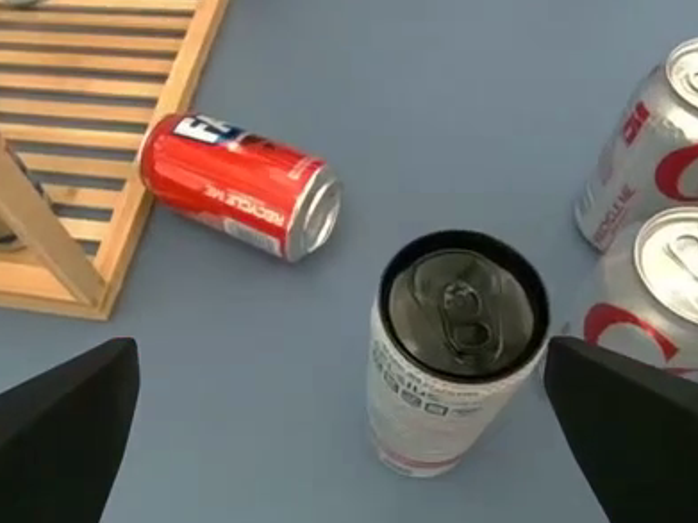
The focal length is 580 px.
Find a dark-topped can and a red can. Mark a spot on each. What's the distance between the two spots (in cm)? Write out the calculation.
Dark-topped can: at (457, 350), depth ≈ 18.6 cm
Red can: at (243, 188), depth ≈ 34.4 cm
Offset across the image ≈ 10.9 cm
Depth offset = 34.4 - 18.6 = 15.8 cm
Straight-line distance = √(offset across the image² + depth offset²) = √(10.9² + 15.8²) = 19.2 cm
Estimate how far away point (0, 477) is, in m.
0.065
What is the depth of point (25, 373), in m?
0.353
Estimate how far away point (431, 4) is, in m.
0.509
